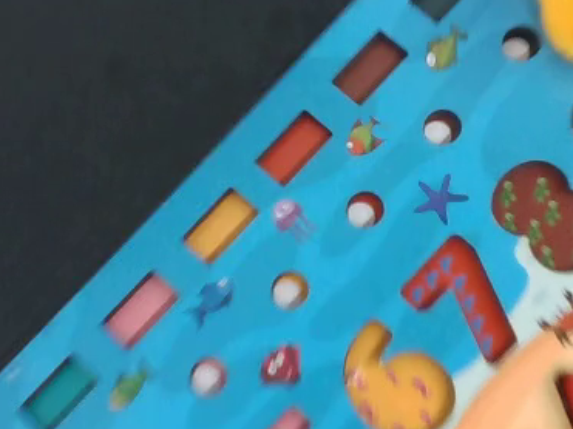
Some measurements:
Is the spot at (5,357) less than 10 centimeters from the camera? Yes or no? no
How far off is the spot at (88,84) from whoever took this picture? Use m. 0.346 meters
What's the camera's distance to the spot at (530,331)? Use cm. 29.0 centimeters
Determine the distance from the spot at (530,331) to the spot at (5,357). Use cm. 17.4 centimeters
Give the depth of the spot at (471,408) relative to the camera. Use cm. 28.8 centimeters
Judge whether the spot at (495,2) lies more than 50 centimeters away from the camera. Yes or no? no
